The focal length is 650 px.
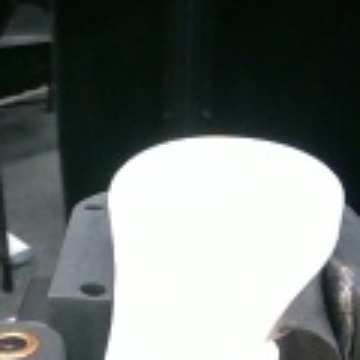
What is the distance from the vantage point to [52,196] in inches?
72.83

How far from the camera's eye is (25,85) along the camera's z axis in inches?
92.74

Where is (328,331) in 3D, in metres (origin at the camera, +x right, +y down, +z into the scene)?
(0.020, 0.020, 0.086)

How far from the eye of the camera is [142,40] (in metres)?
1.345

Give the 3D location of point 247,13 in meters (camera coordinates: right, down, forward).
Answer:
(0.134, -0.333, 1.337)

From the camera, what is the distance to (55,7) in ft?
3.904

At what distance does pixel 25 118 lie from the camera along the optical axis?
2.316 metres

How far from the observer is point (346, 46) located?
1.217 m

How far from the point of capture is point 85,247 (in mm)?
96

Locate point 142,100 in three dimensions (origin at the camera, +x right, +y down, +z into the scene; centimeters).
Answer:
(-8.2, -16.9, 140.9)

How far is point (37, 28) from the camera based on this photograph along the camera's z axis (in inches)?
73.63

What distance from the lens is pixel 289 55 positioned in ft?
4.275
